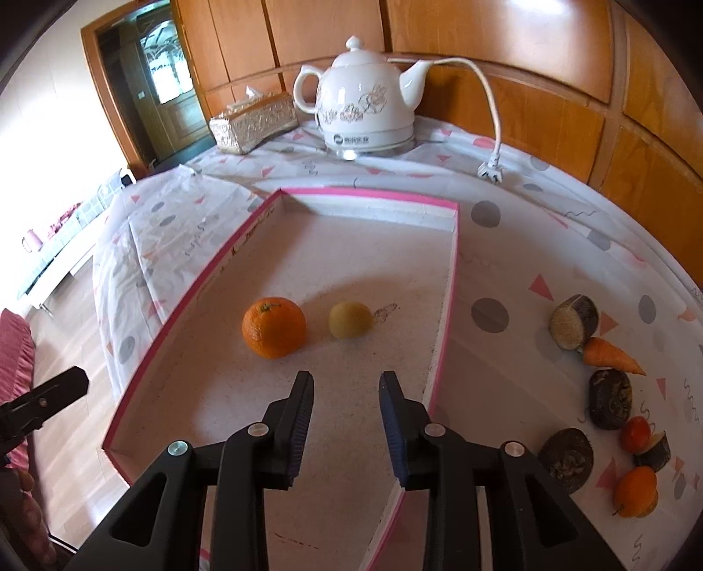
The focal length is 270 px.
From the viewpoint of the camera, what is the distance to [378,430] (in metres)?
0.133

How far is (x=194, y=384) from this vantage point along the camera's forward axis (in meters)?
0.162

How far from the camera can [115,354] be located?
0.641 feet

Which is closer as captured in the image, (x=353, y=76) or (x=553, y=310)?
(x=553, y=310)

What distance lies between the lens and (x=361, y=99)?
26.9 cm

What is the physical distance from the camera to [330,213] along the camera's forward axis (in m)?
0.252

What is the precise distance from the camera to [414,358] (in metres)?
0.156

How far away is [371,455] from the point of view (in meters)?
0.125

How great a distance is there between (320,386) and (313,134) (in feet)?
1.528

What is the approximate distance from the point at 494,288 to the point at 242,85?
0.971 meters

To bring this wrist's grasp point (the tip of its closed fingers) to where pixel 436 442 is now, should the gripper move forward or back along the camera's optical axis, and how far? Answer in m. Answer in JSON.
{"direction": "back", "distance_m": 0.065}

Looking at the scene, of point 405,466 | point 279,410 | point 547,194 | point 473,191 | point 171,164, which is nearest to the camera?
point 405,466

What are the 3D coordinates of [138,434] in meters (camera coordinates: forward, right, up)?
(0.138, -0.152, -0.094)

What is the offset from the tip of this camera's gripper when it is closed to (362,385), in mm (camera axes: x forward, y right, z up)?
(21, 8, -9)

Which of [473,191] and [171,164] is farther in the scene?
[171,164]

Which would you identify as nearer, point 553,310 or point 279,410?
point 279,410

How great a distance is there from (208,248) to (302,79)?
12.23 inches

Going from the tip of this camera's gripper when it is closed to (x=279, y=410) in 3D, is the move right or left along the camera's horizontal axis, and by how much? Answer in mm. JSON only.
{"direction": "left", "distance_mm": 23}

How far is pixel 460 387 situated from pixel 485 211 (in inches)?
6.72

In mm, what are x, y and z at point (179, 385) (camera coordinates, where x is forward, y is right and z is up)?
(162, -120, -57)

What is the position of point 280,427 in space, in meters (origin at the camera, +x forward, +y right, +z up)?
(0.072, -0.019, -0.036)

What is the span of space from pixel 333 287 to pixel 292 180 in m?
0.192

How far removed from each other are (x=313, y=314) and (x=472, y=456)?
0.142 m

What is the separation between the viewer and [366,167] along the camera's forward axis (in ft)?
0.984

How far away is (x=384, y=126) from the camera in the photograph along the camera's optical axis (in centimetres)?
29.9

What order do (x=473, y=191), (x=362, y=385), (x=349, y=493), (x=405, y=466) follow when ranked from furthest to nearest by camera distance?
(x=473, y=191), (x=362, y=385), (x=349, y=493), (x=405, y=466)

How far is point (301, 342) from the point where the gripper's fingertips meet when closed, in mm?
44
